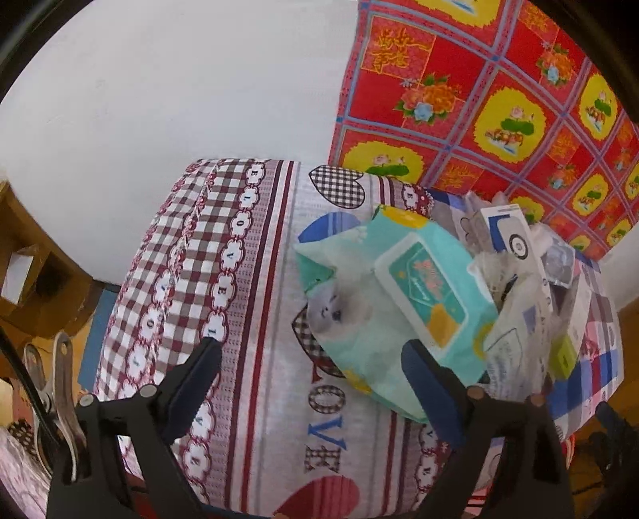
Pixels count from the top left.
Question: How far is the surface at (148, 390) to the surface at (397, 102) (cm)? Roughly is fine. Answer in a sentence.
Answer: The surface at (148, 390) and the surface at (397, 102) are 31 centimeters apart.

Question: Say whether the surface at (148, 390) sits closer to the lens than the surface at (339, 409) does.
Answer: yep

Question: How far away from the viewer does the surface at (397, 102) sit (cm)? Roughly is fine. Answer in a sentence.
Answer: The camera is separated from the surface at (397, 102) by 21 centimeters.

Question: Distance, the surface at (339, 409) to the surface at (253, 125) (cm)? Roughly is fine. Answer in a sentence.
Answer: The surface at (253, 125) lies at a distance from the surface at (339, 409) of about 32 centimeters.

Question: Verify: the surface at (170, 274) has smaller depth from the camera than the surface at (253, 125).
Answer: yep

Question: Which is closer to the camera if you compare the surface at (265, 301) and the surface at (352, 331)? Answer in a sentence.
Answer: In the depth comparison of the surface at (265, 301) and the surface at (352, 331), the closer one is the surface at (352, 331).

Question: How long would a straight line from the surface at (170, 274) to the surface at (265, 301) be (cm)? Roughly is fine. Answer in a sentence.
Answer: The straight-line distance between the surface at (170, 274) and the surface at (265, 301) is 10 centimeters.

